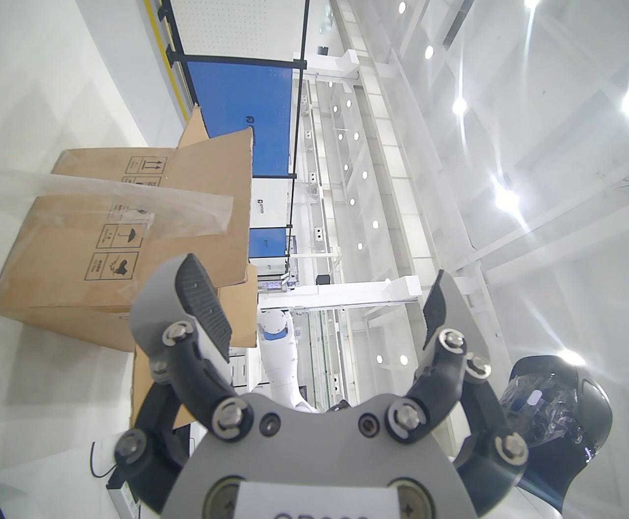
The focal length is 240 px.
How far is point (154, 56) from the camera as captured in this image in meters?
1.668

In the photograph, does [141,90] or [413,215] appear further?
[413,215]

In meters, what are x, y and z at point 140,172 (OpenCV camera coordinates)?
(-0.236, -0.115, 0.297)

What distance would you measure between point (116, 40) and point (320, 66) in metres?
5.322

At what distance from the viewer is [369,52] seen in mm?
5616

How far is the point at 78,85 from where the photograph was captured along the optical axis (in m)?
0.325

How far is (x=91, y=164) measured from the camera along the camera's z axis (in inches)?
11.72

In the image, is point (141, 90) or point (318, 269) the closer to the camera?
point (141, 90)

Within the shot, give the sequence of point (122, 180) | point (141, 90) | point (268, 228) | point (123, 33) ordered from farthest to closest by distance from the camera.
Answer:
point (268, 228), point (141, 90), point (123, 33), point (122, 180)

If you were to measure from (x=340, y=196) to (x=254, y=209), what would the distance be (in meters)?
3.574

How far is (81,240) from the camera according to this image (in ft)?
0.818

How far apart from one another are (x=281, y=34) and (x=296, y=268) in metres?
5.425

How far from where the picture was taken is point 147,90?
1.615m

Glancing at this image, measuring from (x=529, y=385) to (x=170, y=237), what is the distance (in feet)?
2.202

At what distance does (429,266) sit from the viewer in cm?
466.7

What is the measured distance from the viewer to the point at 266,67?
6.860 feet

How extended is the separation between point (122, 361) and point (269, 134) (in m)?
2.896

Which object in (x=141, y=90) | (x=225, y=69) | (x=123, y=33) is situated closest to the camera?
(x=123, y=33)

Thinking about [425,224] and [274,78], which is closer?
[274,78]

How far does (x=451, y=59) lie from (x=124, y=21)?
4.795m

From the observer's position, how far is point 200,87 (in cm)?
220.6

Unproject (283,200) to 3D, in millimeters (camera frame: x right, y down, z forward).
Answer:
(-602, -997, 3889)

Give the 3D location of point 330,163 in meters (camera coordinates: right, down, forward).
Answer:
(0.303, -2.865, 6.911)
